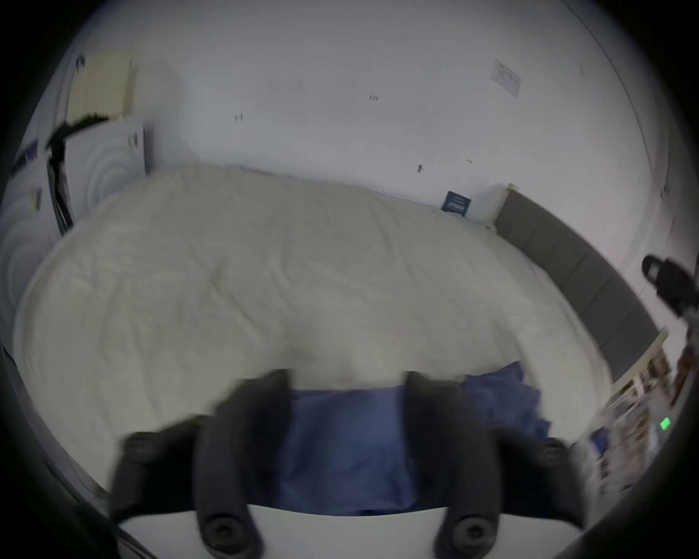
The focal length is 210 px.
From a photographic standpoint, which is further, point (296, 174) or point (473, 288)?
point (296, 174)

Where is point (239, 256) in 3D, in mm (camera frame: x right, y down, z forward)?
(-210, -46, 359)

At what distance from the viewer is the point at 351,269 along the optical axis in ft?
1.349

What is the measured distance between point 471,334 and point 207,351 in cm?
45.0

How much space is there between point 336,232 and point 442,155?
874 millimetres

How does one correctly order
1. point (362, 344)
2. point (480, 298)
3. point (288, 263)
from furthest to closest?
point (480, 298), point (288, 263), point (362, 344)

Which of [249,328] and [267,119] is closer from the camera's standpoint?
[249,328]

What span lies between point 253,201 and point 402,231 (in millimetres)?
472

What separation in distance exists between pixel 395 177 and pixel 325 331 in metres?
0.994

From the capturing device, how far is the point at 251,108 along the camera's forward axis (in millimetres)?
715

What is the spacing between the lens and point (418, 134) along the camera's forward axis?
852 mm

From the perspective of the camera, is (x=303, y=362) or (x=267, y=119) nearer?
(x=303, y=362)

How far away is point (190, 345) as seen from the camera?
0.214 m

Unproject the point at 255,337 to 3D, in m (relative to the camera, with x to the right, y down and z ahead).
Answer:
(-0.127, 0.077, 0.255)

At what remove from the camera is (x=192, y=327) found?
233mm

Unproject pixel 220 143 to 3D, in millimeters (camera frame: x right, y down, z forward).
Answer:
(-686, -728, 805)

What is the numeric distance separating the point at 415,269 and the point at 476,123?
103.8 cm

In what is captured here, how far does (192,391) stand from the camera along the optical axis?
0.174m

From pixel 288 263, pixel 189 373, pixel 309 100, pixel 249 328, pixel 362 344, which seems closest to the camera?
pixel 189 373

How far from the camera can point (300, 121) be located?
79.3 cm

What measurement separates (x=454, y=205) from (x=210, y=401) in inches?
53.82

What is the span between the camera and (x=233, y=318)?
265 millimetres

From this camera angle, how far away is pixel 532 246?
772 millimetres
